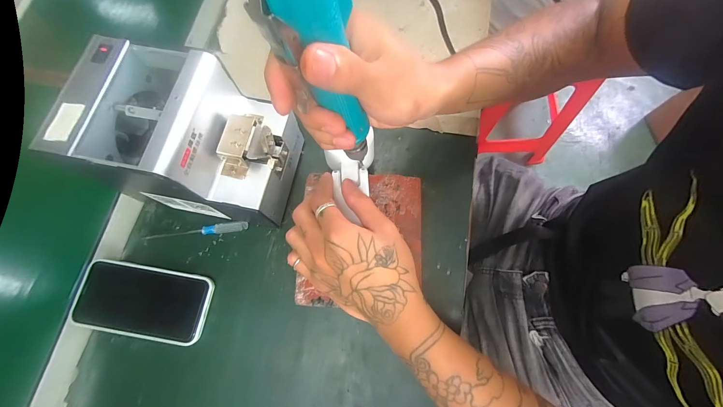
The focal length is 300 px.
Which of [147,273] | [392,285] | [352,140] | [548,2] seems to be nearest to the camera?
[352,140]

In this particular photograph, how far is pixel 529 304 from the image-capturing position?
0.45m

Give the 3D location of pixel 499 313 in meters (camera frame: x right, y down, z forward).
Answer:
(0.213, 0.169, 0.468)

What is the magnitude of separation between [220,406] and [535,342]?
409 millimetres

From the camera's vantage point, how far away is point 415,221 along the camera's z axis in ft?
1.09

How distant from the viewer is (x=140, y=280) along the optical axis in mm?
346

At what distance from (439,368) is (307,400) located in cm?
16.8

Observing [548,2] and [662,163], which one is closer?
[662,163]

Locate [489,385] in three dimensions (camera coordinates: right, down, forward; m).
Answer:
(0.105, 0.148, 0.248)

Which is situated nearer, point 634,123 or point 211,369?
point 211,369

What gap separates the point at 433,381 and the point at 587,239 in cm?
27.4

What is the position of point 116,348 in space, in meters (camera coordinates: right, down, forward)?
(-0.268, 0.158, 0.332)

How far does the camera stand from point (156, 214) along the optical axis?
0.38 metres

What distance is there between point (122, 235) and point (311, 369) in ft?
0.93

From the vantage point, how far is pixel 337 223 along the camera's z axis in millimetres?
265

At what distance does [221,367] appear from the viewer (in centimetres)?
33.3

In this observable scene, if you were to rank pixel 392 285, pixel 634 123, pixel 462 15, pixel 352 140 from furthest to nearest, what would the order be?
pixel 634 123 > pixel 462 15 > pixel 392 285 > pixel 352 140

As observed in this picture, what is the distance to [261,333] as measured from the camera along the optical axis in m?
0.34

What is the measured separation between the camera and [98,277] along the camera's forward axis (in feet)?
1.13

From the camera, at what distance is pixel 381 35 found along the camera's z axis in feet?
0.66

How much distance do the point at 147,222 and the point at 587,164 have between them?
1.36 m

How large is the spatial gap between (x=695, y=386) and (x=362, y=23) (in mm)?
342
